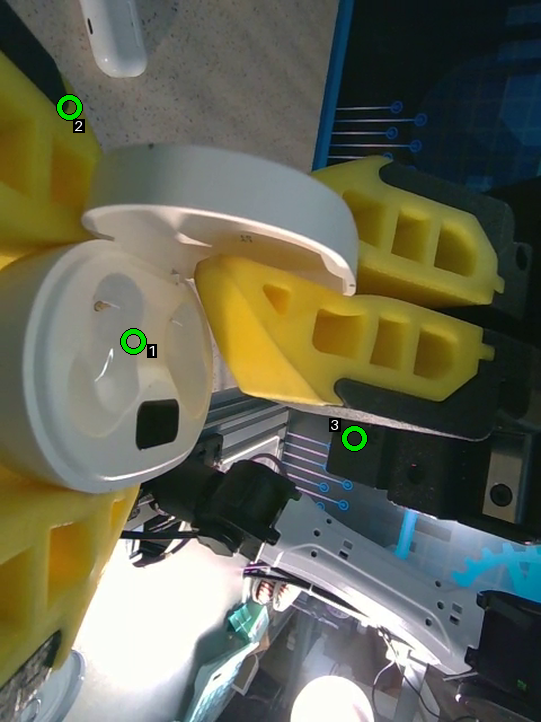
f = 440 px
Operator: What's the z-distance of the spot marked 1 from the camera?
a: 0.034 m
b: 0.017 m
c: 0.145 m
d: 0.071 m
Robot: d
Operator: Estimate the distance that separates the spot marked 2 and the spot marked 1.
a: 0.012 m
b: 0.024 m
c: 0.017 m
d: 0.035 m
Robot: d
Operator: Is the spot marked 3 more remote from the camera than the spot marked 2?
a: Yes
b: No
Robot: a
